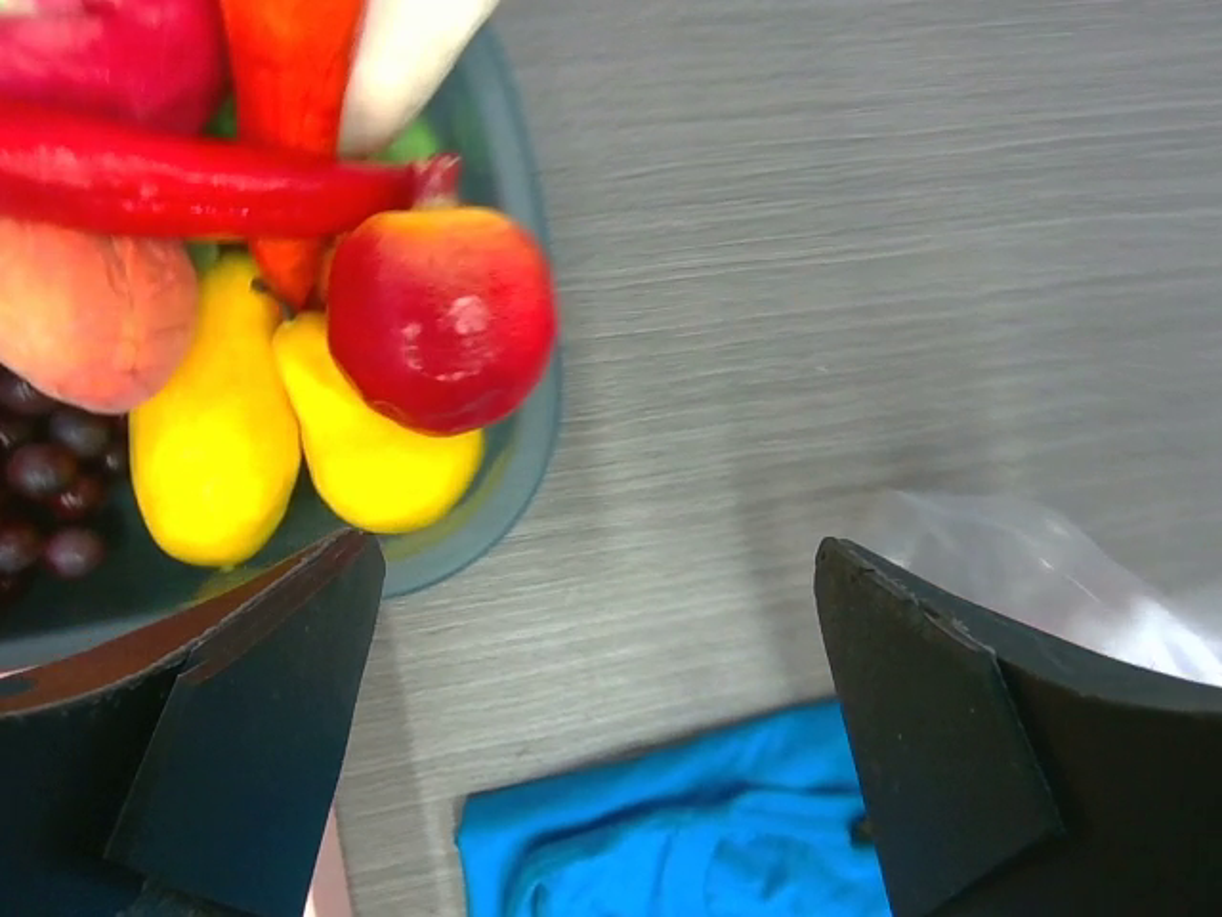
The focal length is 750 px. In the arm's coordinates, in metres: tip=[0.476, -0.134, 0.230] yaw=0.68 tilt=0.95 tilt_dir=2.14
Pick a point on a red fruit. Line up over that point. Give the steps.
Red fruit: at (443, 323)
Where the gripper would land: (533, 530)
Error right in the image ≈ -0.035 m
Error up in the image ≈ 0.062 m
Image right, in the arm's axes = (cos(yaw), sin(yaw)) = (cos(0.68), sin(0.68)) = (0.778, 0.629)
Image up, in the arm's axes = (-sin(yaw), cos(yaw)) = (-0.629, 0.778)
Move = error right * image right + error up * image up = -0.035 * (0.778, 0.629) + 0.062 * (-0.629, 0.778) = (-0.066, 0.026) m
Goal = tip + move = (0.476, -0.134) + (-0.066, 0.026) = (0.410, -0.108) m
Length of the move = sqrt((-0.066)^2 + 0.026^2) = 0.071 m
Lined up to begin with (within 0.02 m)? 0.071 >= 0.02, so no
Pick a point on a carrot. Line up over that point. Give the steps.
Carrot: at (291, 46)
Where the gripper would land: (533, 530)
Error right in the image ≈ -0.079 m
Error up in the image ≈ 0.138 m
Image right, in the arm's axes = (cos(yaw), sin(yaw)) = (cos(0.68), sin(0.68)) = (0.778, 0.629)
Image up, in the arm's axes = (-sin(yaw), cos(yaw)) = (-0.629, 0.778)
Move = error right * image right + error up * image up = -0.079 * (0.778, 0.629) + 0.138 * (-0.629, 0.778) = (-0.148, 0.058) m
Goal = tip + move = (0.476, -0.134) + (-0.148, 0.058) = (0.328, -0.076) m
Length of the move = sqrt((-0.148)^2 + 0.058^2) = 0.159 m
Lined up to begin with (within 0.02 m)? 0.159 >= 0.02, so no
